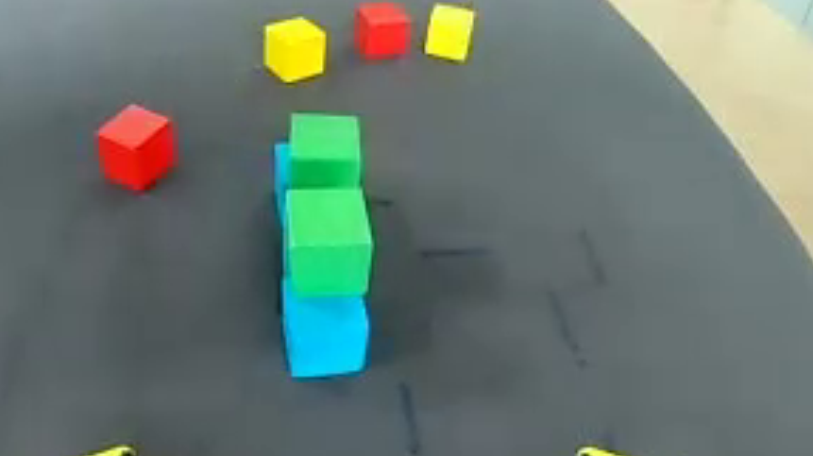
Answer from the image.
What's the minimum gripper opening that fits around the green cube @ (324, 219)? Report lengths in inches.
1.2
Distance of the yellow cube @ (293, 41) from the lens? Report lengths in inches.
14.5
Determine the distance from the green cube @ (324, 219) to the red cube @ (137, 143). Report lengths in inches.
5.0
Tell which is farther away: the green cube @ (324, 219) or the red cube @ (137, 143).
red cube
